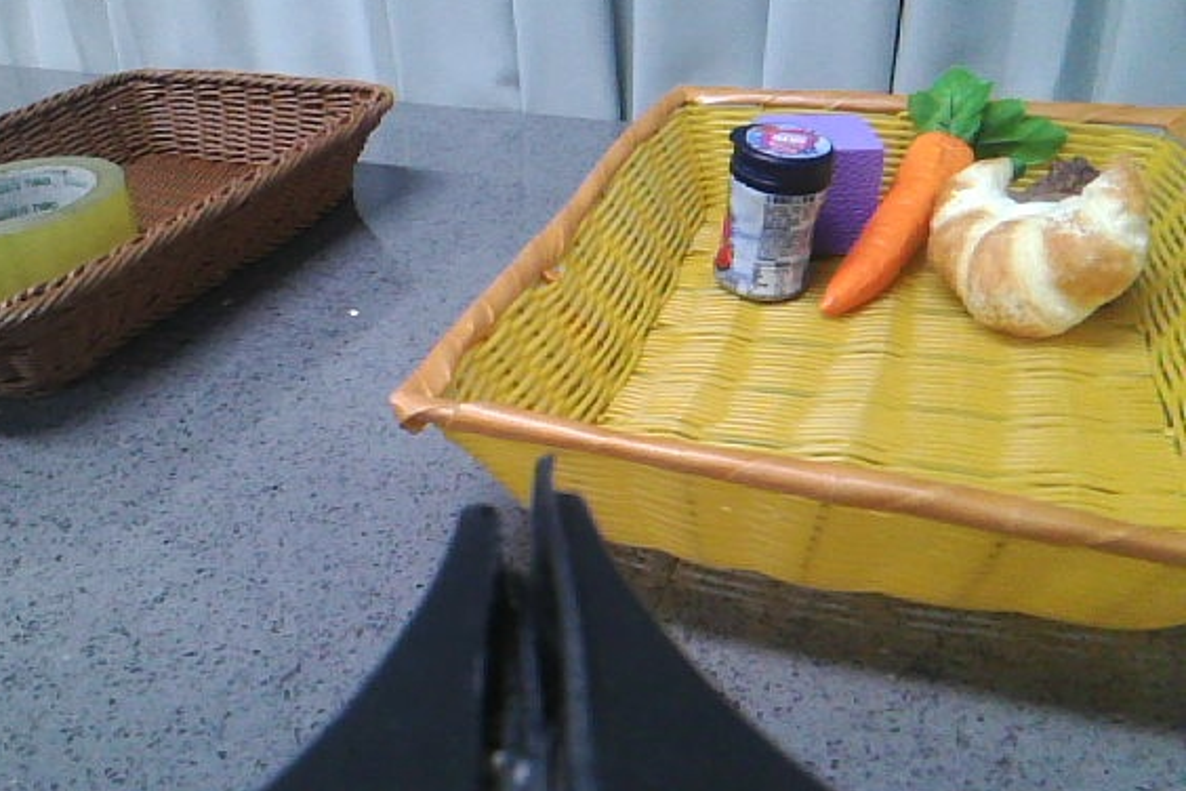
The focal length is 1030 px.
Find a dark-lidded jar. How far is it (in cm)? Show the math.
Location: (781, 163)
Opposite edges: (763, 298), (785, 125)
Size in the image = √((785 − 763)² + (298 − 125)²) = 174 px
True size ≈ 8.5 cm
Distance from the camera = focal length × true size / size in the image = 1030 × 8.5 / 174 = 50.3 cm
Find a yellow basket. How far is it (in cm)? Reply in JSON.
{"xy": [903, 449], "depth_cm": 40.4}
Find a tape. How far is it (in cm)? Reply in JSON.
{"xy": [1, 228], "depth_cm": 51.0}
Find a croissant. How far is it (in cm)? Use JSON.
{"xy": [1029, 268], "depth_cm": 45.4}
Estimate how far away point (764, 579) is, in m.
0.363
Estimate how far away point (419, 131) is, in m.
0.817
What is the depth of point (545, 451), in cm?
31.6
